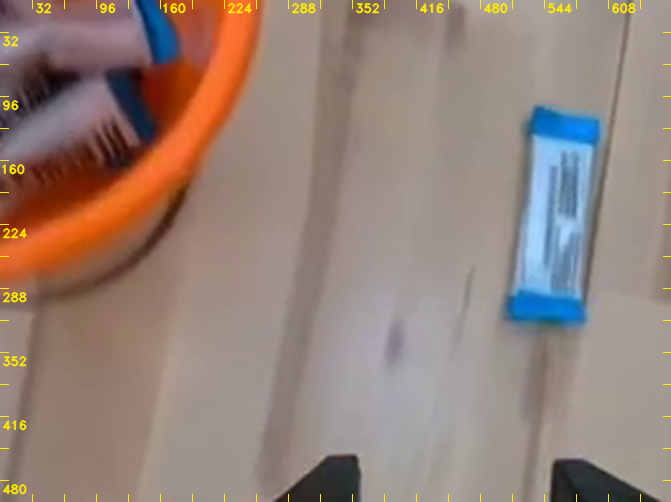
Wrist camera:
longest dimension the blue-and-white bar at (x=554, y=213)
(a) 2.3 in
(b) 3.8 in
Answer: b
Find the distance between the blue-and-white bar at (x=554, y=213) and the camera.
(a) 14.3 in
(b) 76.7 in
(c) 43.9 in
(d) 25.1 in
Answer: a
